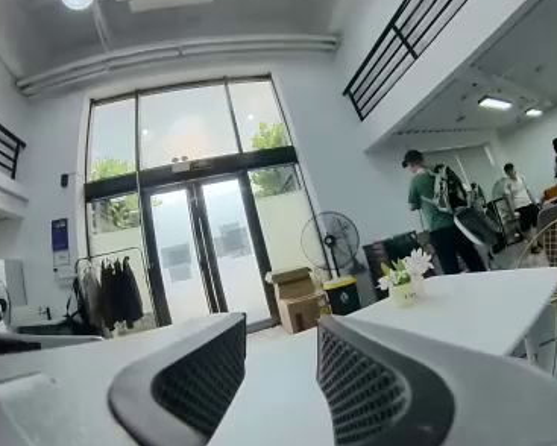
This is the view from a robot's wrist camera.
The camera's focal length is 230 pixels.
i need the depth for pixel 232,149
(in m) No need to be exact. Leave out the unit.

3.5

Looking at this photo, what's the depth of pixel 264,322 (m)? No need to be exact. Leave out the unit.

3.1

distance from camera to pixel 377,176 (m)? No need to be exact. Leave out the unit.

3.6

